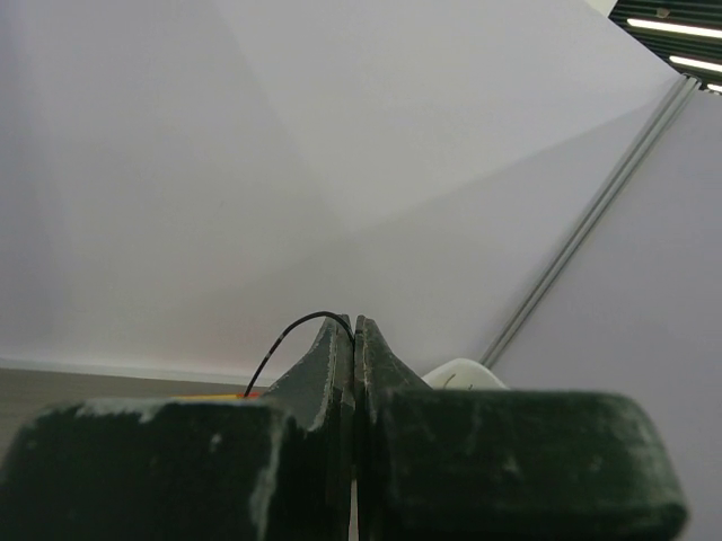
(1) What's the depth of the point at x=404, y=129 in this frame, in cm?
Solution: About 78 cm from the camera.
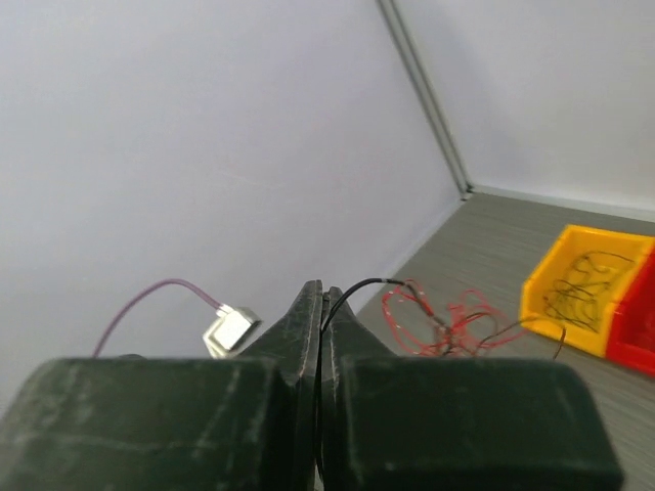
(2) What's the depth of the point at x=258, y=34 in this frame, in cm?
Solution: About 68 cm from the camera.
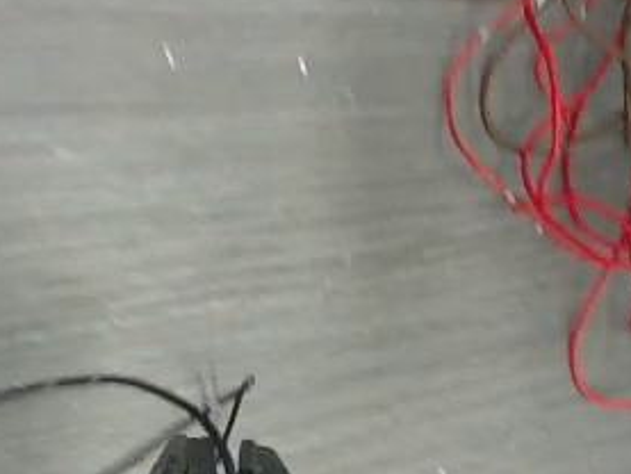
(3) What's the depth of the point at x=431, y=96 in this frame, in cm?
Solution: About 24 cm from the camera.
